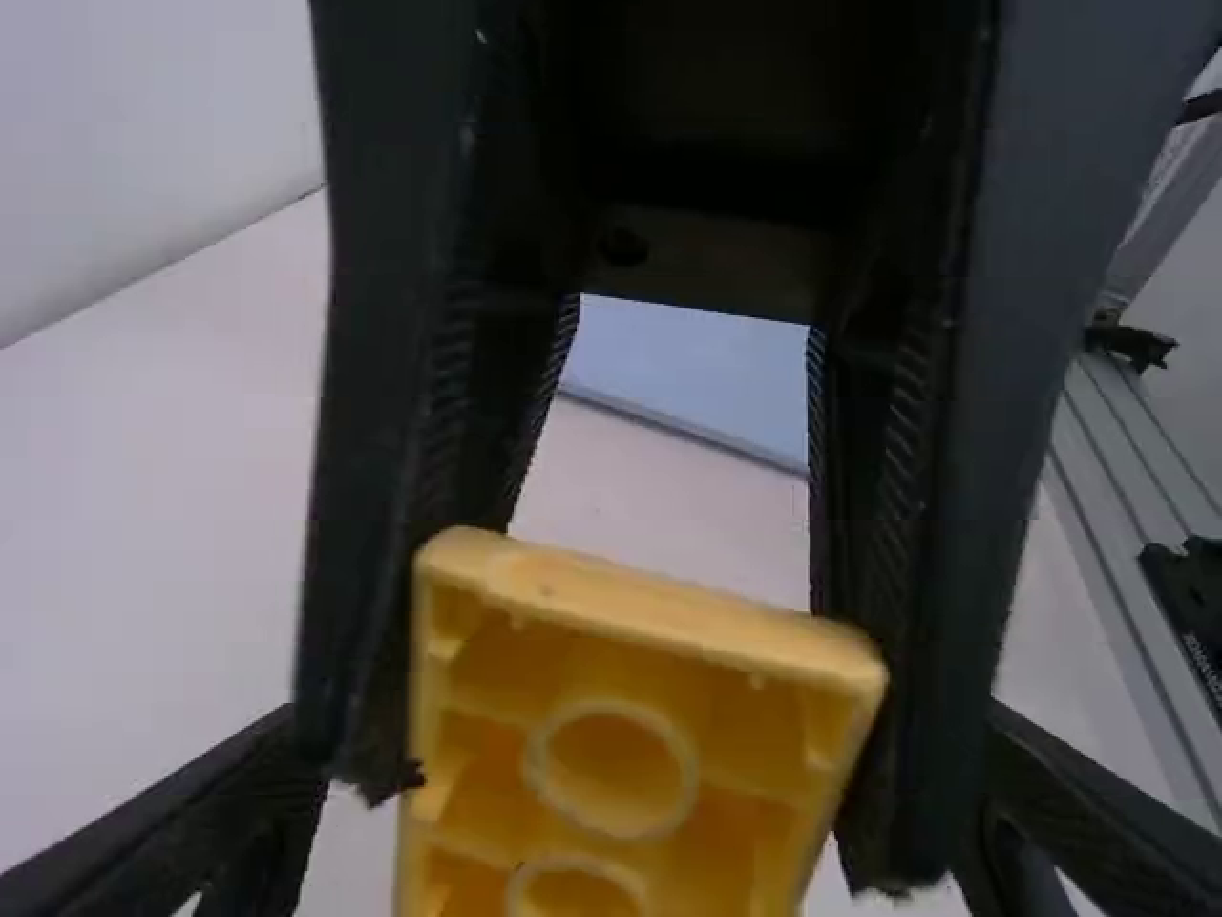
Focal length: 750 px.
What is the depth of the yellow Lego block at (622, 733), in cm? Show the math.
Real size ≈ 3.1 cm
Endpoints: (411, 721), (857, 748)
Apparent size = √((857 − 411)² + (748 − 721)²) = 447 px
Distance = focal length × real size / apparent size = 750 × 3.1 / 447 = 5.2 cm
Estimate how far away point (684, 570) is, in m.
0.41
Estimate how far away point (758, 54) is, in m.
0.09
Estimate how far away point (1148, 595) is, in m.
0.48
